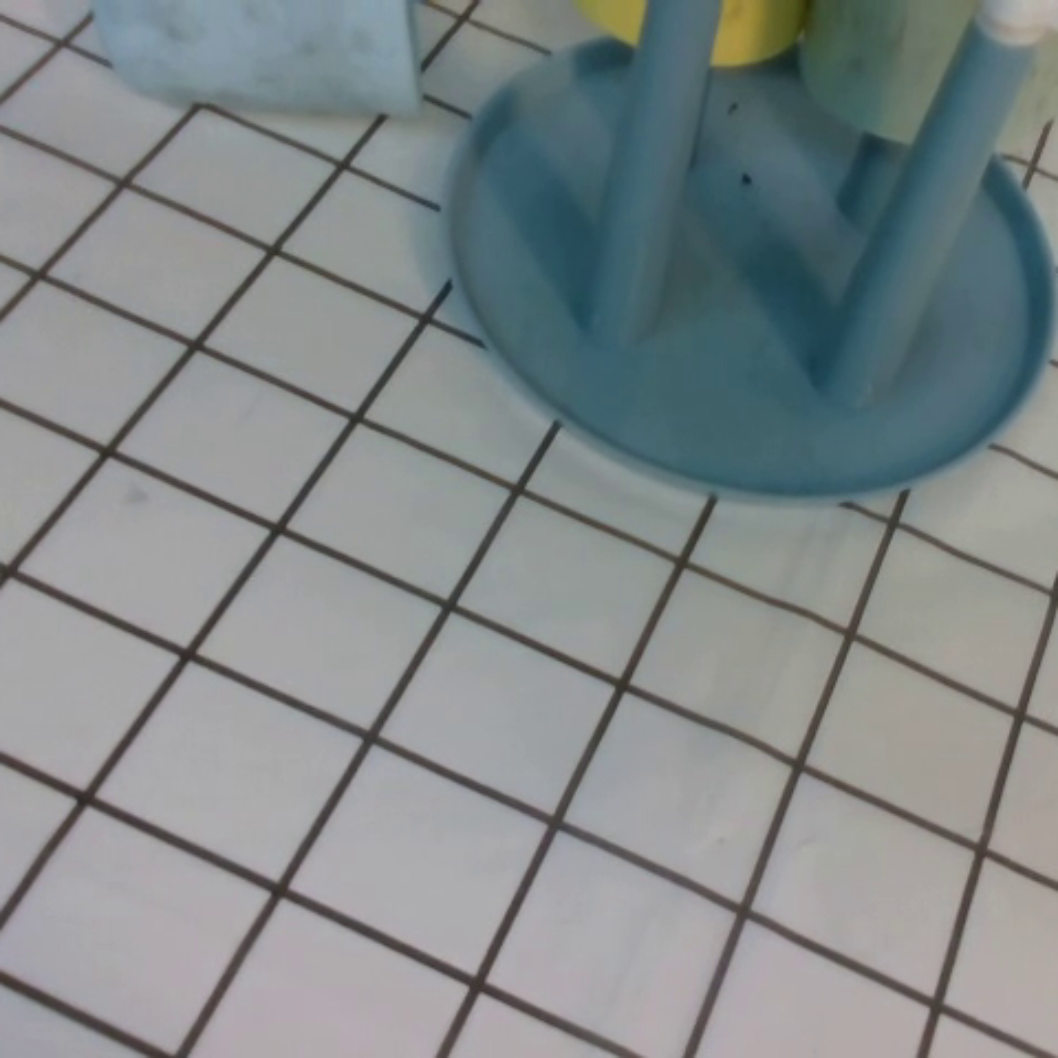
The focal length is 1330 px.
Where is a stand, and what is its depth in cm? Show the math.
Location: (613, 375)
Opposite edges: (450, 250), (1048, 250)
Span in the image = 1048 − 450 = 598 px
Physical span ≈ 18.7 cm
Distance = focal length × physical span ÷ span in the image = 1330 × 18.7 ÷ 598 = 41.6 cm
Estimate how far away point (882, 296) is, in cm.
35.4
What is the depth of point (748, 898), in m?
0.31
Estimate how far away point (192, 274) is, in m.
0.38
